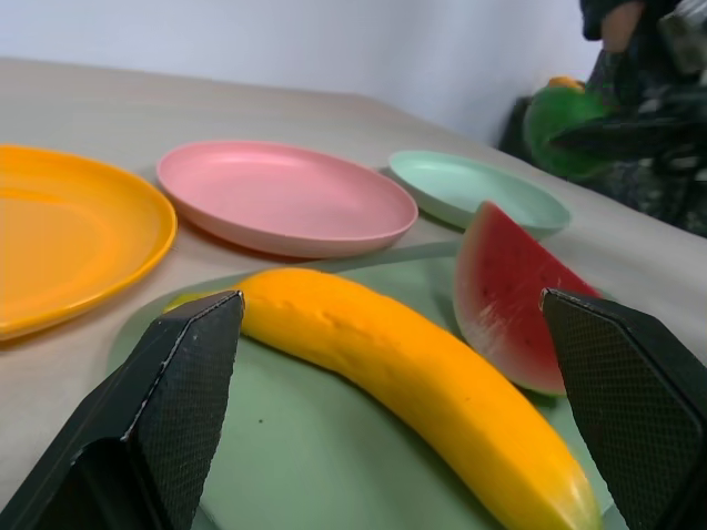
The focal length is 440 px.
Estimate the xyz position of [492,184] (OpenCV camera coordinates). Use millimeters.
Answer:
(166, -96, 522)

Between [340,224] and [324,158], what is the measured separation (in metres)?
0.104

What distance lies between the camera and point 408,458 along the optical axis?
16.6 cm

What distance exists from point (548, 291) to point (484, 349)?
12.6 centimetres

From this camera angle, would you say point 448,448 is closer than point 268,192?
Yes

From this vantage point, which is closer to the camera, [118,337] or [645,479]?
[645,479]

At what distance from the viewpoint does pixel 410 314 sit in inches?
7.25

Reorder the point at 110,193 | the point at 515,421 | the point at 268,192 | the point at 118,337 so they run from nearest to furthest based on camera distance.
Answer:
the point at 515,421
the point at 118,337
the point at 110,193
the point at 268,192

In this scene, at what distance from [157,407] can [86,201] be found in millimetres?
267

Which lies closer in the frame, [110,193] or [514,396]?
[514,396]

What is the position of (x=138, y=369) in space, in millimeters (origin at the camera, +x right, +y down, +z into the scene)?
(-32, 16, 65)

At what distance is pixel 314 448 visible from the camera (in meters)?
0.163

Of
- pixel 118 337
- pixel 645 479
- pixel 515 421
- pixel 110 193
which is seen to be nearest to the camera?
pixel 645 479

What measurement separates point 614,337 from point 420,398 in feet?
0.305

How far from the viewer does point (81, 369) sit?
174mm

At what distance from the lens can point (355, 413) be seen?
0.592 ft

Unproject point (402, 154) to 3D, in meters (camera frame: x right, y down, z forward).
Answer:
(0.055, -0.125, 0.496)

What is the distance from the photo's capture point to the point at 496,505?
0.135 m

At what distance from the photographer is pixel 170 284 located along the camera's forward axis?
0.234 m

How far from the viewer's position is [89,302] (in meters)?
0.180

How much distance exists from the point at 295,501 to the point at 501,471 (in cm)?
6.7

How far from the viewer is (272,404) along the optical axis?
176 mm

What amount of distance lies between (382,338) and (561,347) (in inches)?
3.34
